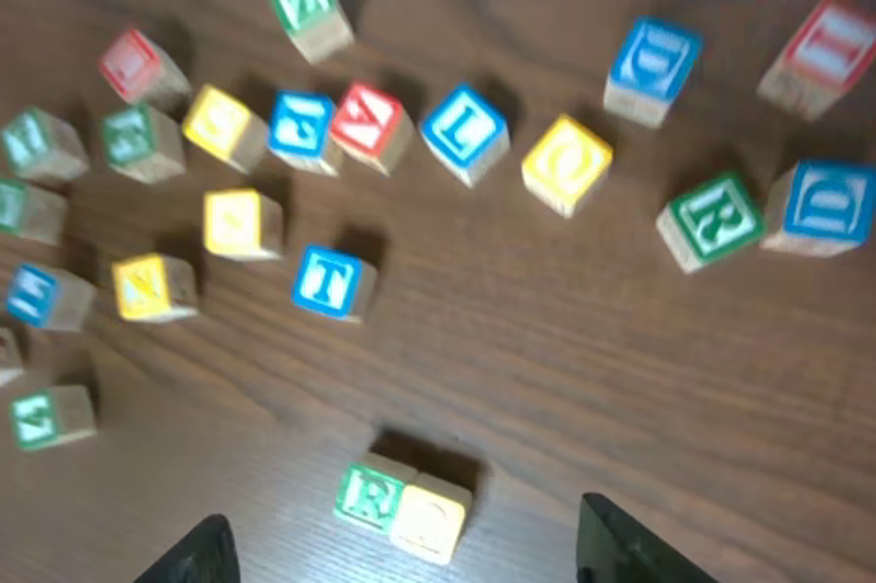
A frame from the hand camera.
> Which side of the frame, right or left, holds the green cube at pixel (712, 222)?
right
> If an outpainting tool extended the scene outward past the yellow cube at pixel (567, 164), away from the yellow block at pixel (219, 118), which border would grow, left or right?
right
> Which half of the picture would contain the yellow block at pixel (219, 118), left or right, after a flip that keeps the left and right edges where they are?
left
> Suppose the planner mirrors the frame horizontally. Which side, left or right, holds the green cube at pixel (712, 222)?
left
